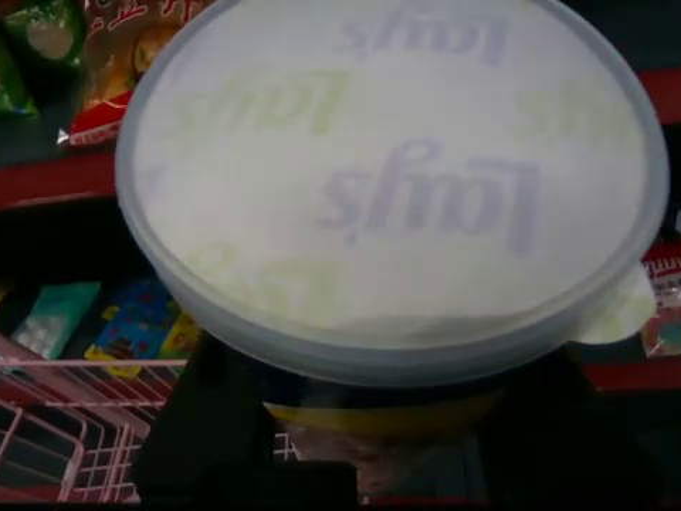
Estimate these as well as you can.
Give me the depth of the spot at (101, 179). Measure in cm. 43.2 cm
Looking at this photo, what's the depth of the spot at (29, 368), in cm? 49.3 cm
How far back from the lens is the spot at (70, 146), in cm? 44.7 cm
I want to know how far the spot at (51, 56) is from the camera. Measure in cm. 57.9 cm
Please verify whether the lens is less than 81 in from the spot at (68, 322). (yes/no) yes
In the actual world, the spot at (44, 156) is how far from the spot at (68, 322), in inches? 19.3 in
